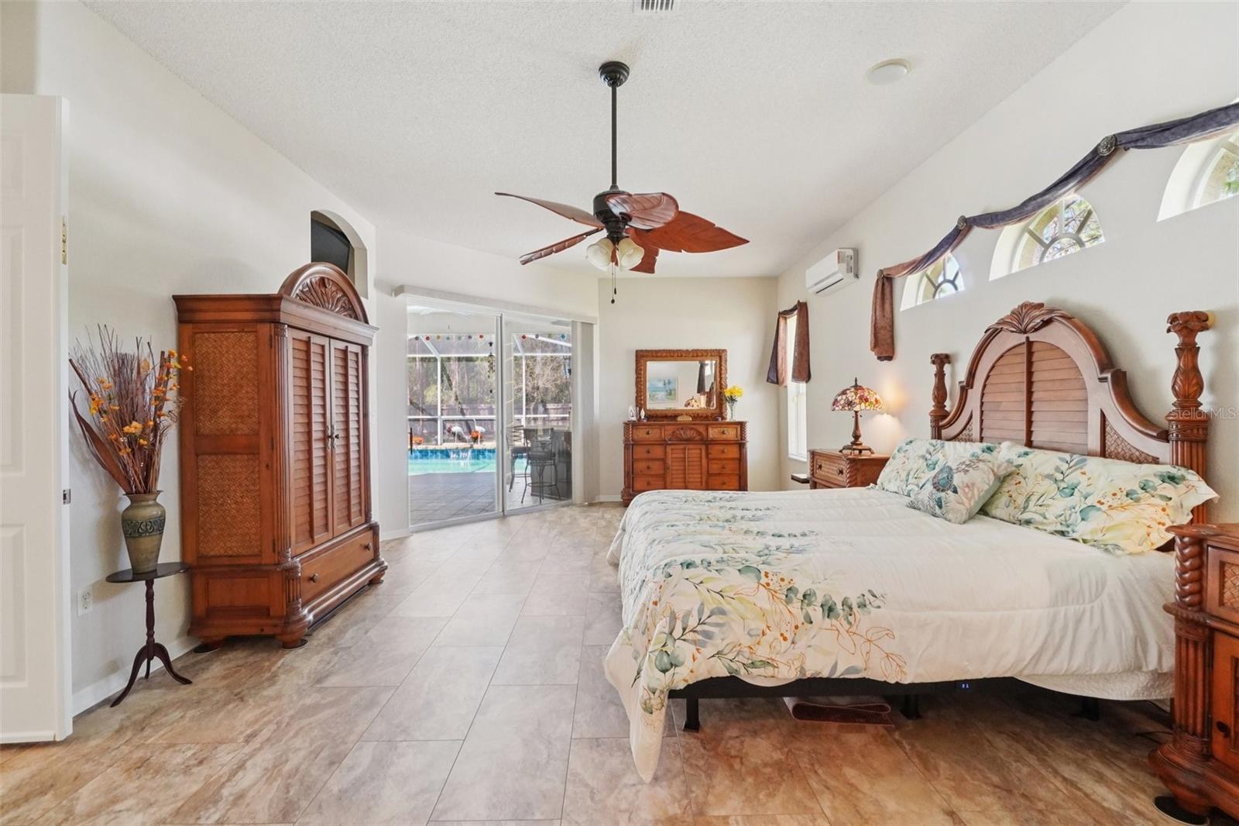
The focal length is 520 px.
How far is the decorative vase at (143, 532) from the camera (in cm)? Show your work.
Edges: (143, 493), (143, 574)
Real size ~ 36.3 cm
Apparent size = 574 - 493 = 81 px
Distance from the camera = focal length * real size / apparent size = 520 * 36.3 / 81 = 233.0 cm
